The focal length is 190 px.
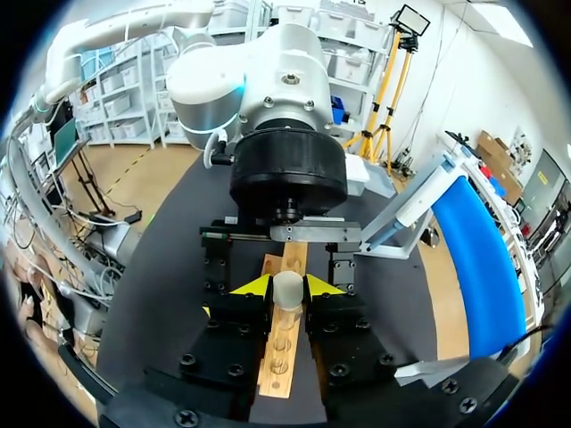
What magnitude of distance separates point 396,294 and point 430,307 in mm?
108

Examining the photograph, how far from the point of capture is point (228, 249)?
0.148 m

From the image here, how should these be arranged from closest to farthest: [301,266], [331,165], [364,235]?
1. [331,165]
2. [301,266]
3. [364,235]

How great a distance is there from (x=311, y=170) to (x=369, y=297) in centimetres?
34.1

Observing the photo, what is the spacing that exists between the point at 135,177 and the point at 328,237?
227.6 cm

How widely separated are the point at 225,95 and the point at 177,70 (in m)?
0.072

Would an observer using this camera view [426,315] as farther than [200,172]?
No

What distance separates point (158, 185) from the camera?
1.517m

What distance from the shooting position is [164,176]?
5.299 ft

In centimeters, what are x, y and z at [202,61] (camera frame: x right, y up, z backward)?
(-9.5, 16.3, -14.3)

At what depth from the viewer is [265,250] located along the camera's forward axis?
0.375 meters

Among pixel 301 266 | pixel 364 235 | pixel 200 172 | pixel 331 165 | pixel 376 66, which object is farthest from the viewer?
pixel 376 66

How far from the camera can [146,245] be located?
329 mm

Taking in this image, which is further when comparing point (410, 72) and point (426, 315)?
point (410, 72)

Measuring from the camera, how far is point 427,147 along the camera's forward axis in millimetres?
2056

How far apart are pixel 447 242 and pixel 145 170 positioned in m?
2.395

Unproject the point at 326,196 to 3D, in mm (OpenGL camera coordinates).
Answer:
(19, 6, -98)

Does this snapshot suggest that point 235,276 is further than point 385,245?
No

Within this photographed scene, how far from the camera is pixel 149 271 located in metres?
0.292

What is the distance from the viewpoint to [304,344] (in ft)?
0.828

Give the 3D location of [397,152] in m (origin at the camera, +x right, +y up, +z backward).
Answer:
(1.488, 0.764, -2.211)

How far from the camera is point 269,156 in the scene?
84mm

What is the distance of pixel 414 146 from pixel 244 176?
110.35 inches
